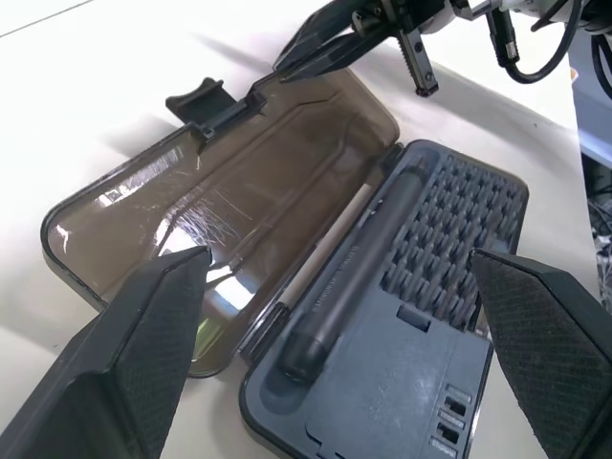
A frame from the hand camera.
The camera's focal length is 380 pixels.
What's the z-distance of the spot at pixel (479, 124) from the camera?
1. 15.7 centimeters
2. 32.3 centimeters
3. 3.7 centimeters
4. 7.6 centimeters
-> 2
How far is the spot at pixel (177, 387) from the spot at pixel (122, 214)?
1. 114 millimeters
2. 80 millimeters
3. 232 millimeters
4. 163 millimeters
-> 1
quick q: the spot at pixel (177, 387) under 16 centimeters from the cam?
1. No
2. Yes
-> 2
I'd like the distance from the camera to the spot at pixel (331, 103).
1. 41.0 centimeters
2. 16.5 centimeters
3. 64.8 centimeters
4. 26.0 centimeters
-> 4
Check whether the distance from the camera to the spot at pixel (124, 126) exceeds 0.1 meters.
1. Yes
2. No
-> 1
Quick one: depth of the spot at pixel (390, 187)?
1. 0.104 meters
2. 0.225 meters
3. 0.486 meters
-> 2
